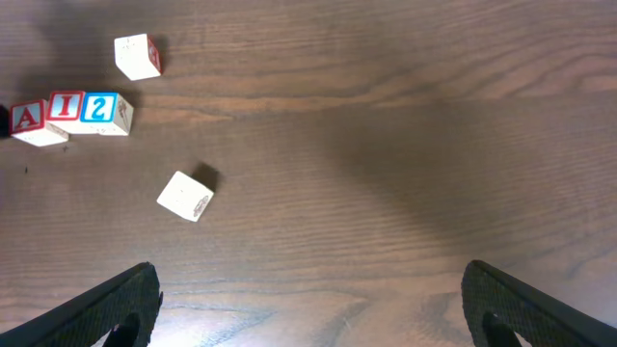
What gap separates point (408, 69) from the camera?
1.069 feet

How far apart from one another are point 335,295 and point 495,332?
20.6cm

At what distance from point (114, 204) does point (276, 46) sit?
0.222m

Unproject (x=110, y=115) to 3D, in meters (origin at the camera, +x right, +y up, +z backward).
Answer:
(-0.173, 0.050, -0.275)

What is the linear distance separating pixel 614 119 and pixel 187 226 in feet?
1.426

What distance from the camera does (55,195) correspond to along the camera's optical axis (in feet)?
0.937

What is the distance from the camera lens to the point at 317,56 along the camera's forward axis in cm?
32.8

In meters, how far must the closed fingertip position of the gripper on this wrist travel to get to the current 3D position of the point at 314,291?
0.187

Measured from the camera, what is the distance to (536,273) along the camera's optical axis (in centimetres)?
27.6

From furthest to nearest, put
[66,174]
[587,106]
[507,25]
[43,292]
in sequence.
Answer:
1. [507,25]
2. [587,106]
3. [66,174]
4. [43,292]

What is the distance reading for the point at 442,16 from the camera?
0.344 m

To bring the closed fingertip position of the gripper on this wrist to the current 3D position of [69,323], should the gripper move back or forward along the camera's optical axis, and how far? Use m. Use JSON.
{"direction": "back", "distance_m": 0.029}

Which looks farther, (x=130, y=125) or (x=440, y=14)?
(x=440, y=14)

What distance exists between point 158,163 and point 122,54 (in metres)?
0.107

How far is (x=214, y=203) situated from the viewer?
286 millimetres

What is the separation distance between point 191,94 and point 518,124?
33.0cm

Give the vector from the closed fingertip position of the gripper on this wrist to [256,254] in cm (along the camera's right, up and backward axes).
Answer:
(-4.3, -3.8, -18.1)

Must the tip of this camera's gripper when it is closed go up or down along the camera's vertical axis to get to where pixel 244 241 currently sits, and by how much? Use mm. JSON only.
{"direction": "down", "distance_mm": 27}

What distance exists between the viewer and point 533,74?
328 mm

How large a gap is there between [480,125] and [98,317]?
0.337 metres

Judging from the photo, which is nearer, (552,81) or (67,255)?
(67,255)

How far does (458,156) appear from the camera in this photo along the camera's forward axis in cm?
30.2

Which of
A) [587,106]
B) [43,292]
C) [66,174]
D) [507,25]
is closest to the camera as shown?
[43,292]

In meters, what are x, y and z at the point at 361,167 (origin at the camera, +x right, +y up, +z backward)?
(0.053, 0.005, -0.298)

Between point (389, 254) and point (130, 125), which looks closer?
point (389, 254)

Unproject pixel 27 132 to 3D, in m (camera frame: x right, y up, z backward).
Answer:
(-0.242, 0.035, -0.270)

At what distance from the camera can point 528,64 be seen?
1.086ft
